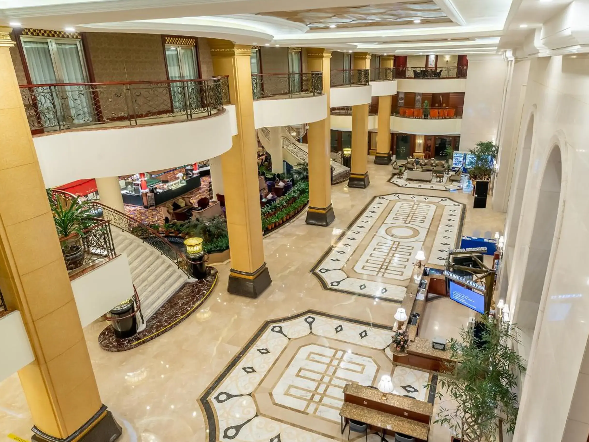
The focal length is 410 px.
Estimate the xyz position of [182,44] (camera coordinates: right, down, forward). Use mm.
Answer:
(-2777, -4364, 9938)

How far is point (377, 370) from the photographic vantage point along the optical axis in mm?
7330

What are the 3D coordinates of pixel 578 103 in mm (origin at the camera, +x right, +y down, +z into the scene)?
(2480, -1030, 3654)

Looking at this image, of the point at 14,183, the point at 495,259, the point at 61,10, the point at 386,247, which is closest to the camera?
the point at 61,10

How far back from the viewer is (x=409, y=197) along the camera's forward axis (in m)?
16.5

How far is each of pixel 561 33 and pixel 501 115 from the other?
15305 mm

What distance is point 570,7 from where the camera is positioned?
290cm

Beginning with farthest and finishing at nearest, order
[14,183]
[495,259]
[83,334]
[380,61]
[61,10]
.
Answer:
[380,61], [495,259], [83,334], [14,183], [61,10]

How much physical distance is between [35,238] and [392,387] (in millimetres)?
5060

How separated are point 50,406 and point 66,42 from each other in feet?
20.9

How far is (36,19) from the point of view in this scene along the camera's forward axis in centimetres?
383

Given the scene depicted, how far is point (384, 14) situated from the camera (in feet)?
19.8

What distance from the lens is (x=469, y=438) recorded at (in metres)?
5.13

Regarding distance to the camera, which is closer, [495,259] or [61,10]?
[61,10]

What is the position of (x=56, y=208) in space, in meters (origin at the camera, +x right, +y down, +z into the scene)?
(-3.41, -0.18, 5.74)

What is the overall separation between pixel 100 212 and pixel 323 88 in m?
7.44

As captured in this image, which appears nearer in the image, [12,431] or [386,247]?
[12,431]

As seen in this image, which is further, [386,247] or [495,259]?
[386,247]

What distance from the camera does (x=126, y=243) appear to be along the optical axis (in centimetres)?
1038

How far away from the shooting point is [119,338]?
8.24 metres

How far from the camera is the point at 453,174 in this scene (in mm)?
19055

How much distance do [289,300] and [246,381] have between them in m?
2.65

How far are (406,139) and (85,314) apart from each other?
2309 cm
